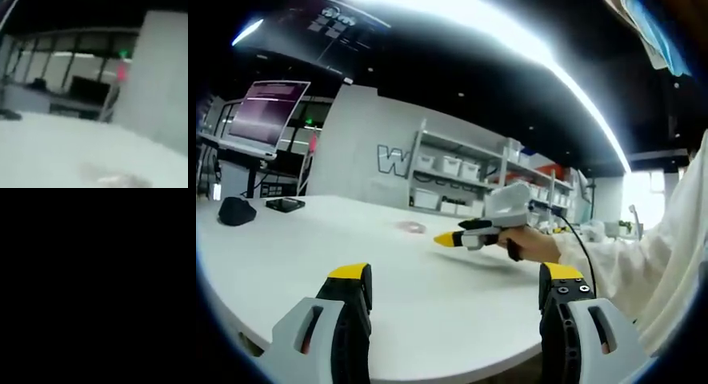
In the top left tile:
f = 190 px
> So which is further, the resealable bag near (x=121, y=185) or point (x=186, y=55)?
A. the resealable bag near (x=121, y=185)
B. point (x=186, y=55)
B.
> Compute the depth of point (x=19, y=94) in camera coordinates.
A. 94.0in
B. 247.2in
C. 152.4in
A.
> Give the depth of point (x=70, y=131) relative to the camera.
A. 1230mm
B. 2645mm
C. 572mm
C.
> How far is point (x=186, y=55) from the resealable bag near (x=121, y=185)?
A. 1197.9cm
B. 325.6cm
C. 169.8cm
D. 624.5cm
B.
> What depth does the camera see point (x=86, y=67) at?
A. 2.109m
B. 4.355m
B.
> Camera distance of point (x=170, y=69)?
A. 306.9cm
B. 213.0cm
A.
